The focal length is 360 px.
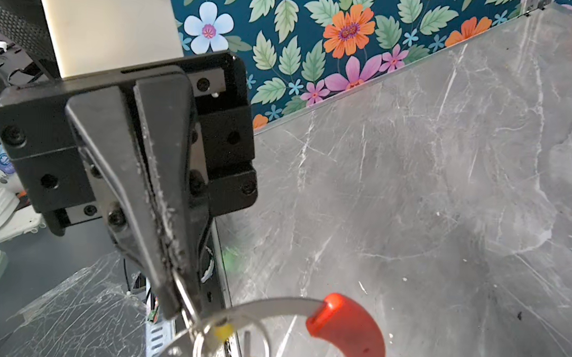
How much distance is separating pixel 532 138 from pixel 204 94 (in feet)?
1.779

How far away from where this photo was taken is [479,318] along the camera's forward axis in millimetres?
410

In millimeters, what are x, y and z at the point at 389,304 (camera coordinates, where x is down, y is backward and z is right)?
(142, -438, 121)

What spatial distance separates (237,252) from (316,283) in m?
0.130

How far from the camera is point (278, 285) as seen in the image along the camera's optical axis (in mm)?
483

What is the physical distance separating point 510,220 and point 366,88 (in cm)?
33.5

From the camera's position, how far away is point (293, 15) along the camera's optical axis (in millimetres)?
665

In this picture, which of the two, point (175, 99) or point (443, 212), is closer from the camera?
point (175, 99)

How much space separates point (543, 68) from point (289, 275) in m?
0.519

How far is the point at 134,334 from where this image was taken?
474mm

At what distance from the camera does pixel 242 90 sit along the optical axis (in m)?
0.165

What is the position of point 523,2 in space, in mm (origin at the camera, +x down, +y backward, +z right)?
(-330, -790, 468)

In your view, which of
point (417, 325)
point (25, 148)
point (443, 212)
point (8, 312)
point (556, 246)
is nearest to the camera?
point (25, 148)

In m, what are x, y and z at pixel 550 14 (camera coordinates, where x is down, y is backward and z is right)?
(-0.278, -0.721, 0.474)

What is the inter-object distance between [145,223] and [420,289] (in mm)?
416

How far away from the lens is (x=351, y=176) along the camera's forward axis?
1.892 feet

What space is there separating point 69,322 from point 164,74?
20.83 inches

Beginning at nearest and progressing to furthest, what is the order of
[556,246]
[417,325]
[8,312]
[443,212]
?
[417,325], [556,246], [443,212], [8,312]

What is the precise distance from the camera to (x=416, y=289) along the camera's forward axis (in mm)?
444

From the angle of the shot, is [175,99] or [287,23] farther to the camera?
[287,23]

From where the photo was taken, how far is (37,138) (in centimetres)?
12.4

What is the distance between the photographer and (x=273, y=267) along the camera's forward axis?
50.2cm
